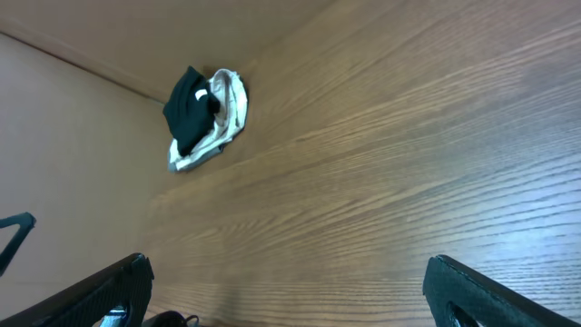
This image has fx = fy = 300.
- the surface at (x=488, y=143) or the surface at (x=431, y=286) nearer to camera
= surface at (x=431, y=286)
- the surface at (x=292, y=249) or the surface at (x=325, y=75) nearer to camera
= surface at (x=292, y=249)
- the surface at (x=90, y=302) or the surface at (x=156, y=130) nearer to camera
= surface at (x=90, y=302)
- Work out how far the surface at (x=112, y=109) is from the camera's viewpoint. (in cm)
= 102.7
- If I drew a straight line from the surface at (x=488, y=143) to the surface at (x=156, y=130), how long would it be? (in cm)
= 107.9
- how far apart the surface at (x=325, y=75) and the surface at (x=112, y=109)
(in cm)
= 79.7
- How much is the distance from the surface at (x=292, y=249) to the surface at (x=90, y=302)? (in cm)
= 46.8
